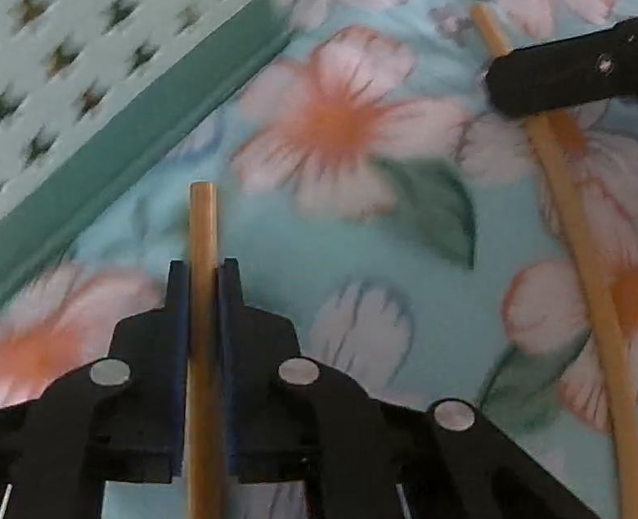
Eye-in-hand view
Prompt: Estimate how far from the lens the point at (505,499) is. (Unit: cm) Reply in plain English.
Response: The depth at the point at (505,499) is 6.8 cm.

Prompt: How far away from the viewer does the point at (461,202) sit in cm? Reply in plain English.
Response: The point at (461,202) appears at a camera distance of 13.3 cm.

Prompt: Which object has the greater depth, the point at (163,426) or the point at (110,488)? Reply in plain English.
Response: Of the point at (163,426) and the point at (110,488), the one sitting further away is the point at (110,488).

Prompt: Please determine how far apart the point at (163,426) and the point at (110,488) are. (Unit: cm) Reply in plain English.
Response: The straight-line distance between the point at (163,426) and the point at (110,488) is 4.8 cm.

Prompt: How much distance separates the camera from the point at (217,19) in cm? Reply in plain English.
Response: Along the camera's viewing axis, the point at (217,19) is 13.1 cm out.

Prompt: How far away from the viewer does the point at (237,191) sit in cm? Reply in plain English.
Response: The z-distance from the camera to the point at (237,191) is 13.2 cm.

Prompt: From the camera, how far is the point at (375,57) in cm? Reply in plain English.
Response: The distance from the camera to the point at (375,57) is 15.0 cm.

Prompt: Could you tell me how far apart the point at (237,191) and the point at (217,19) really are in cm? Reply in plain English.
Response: The estimated distance from the point at (217,19) to the point at (237,191) is 5.1 cm.

